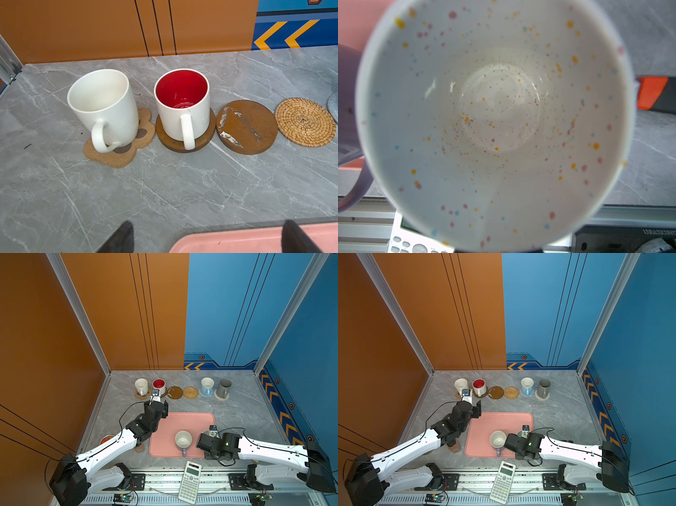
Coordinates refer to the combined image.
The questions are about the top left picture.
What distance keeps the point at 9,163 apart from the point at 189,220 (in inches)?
12.31

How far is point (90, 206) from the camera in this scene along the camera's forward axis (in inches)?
13.20

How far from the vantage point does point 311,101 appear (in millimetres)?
369

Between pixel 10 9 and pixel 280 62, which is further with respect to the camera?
pixel 10 9

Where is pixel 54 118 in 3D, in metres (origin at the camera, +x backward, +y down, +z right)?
(-0.452, -0.017, -0.213)

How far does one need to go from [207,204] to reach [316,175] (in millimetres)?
174

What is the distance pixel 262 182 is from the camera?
0.304 meters

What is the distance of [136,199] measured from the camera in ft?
1.075

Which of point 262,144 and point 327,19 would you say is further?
point 327,19

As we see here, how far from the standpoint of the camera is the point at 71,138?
0.417 m

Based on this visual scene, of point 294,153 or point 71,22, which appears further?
point 71,22

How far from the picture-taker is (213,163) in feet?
1.107

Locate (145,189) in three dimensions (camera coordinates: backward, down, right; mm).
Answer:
(-334, 88, -32)

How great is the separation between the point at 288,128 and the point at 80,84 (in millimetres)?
343

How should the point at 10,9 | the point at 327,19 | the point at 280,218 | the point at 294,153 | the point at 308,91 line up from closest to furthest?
the point at 280,218 < the point at 294,153 < the point at 308,91 < the point at 327,19 < the point at 10,9

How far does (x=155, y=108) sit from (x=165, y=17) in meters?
0.212

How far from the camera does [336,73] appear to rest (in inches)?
16.07

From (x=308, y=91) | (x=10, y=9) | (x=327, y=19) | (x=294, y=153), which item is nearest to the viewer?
(x=294, y=153)

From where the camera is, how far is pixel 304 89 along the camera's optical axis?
0.396 m

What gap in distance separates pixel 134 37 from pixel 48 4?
0.592ft

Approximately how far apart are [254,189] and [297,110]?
6.93 inches

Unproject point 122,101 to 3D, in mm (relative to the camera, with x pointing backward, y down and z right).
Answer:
(-298, -32, -60)

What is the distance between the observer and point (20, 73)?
55.5 cm
